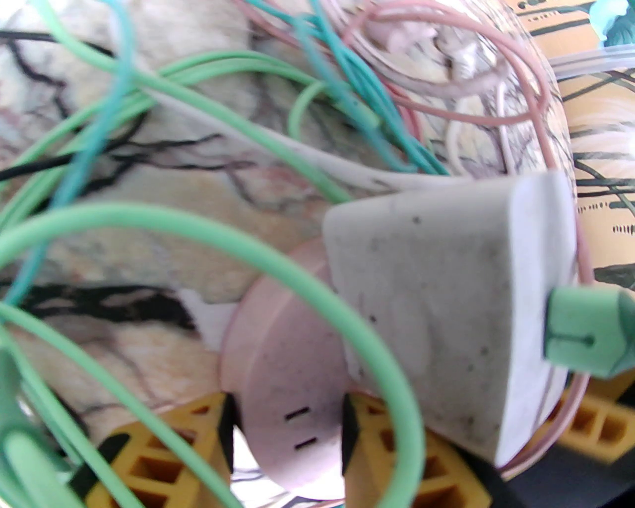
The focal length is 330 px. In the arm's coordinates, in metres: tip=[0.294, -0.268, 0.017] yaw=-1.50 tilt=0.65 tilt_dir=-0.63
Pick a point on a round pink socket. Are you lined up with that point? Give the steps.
Round pink socket: pixel (278, 366)
Spot straight below the gripper: (272, 397)
Gap right in the picture: about -0.001 m
Gap up in the picture: about 0.012 m
Picture right, in the arm's axes = (cos(yaw), sin(yaw)) = (cos(-1.50), sin(-1.50)) = (0.071, -0.997)
Picture up, in the arm's axes = (-sin(yaw), cos(yaw)) = (0.997, 0.071)
Move = gap right * picture right + gap up * picture up = -0.001 * (0.071, -0.997) + 0.012 * (0.997, 0.071) = (0.012, 0.002) m
Goal = tip + move = (0.294, -0.268) + (0.012, 0.002) = (0.306, -0.266) m
Length of the move = sqrt(0.012^2 + 0.002^2) = 0.012 m
Lined up (within 0.02 m)? 0.012 < 0.02, so yes
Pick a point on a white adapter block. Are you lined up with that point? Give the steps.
White adapter block: pixel (446, 307)
Spot straight below the gripper: (272, 397)
Gap right in the picture: about 0.008 m
Gap up in the picture: about 0.034 m
Picture right, in the arm's axes = (cos(yaw), sin(yaw)) = (cos(-1.50), sin(-1.50)) = (0.071, -0.997)
Picture up, in the arm's axes = (-sin(yaw), cos(yaw)) = (0.997, 0.071)
Move = gap right * picture right + gap up * picture up = 0.008 * (0.071, -0.997) + 0.034 * (0.997, 0.071) = (0.034, -0.006) m
Goal = tip + move = (0.294, -0.268) + (0.034, -0.006) = (0.328, -0.274) m
Length of the move = sqrt(0.034^2 + (-0.006)^2) = 0.035 m
Lined up (within 0.02 m)? 0.035 >= 0.02, so no
